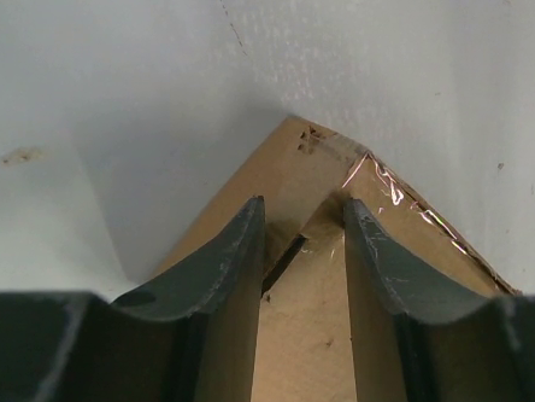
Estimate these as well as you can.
Q1. Please estimate the fingertips' distance from the cardboard seen at 303,335. Tell me briefly.
A1. From the fingertips, the distance to the cardboard seen at 303,335 comes to 4.5 centimetres.

